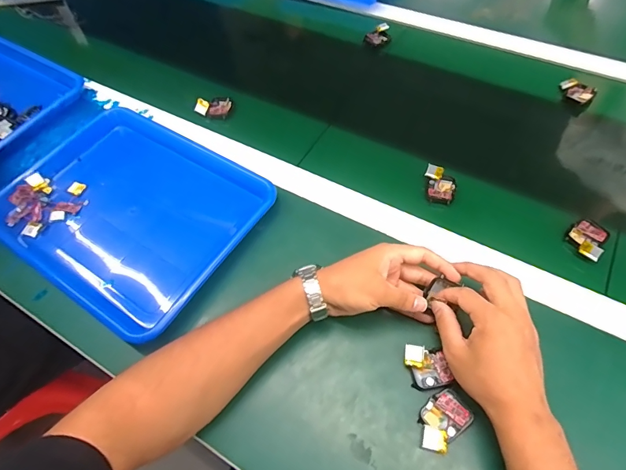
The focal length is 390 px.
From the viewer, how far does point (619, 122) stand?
99.3 cm

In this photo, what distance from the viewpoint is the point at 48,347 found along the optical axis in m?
0.653

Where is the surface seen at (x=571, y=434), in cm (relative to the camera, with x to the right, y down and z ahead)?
(24.6, 18.9, 36.3)

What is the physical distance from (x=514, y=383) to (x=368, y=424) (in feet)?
0.459

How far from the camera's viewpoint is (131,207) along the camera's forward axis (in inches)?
20.46

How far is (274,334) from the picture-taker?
38.2cm

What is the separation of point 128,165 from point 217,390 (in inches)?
14.01

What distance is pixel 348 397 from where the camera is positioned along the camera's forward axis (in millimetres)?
390

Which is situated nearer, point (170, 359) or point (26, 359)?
point (170, 359)

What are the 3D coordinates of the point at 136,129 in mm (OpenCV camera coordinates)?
(-267, -160, 603)

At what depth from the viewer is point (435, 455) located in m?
0.357

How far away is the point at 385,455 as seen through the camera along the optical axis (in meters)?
0.363

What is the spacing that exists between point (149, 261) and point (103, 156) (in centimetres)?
19.9

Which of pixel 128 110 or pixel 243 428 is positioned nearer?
pixel 243 428

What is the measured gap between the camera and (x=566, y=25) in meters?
0.701

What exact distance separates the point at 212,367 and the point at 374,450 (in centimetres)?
17.0

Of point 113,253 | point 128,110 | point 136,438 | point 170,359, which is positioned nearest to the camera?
point 136,438

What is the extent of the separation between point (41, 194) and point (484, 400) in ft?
1.948

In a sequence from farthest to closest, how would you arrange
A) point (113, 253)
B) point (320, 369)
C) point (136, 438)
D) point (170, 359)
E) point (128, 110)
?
point (128, 110), point (113, 253), point (320, 369), point (170, 359), point (136, 438)

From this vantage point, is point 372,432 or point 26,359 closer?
point 372,432

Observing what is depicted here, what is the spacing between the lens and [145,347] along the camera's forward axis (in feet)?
1.369

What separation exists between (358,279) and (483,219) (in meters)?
0.214

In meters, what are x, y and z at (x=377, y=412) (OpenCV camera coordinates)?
(0.063, 0.173, 0.381)
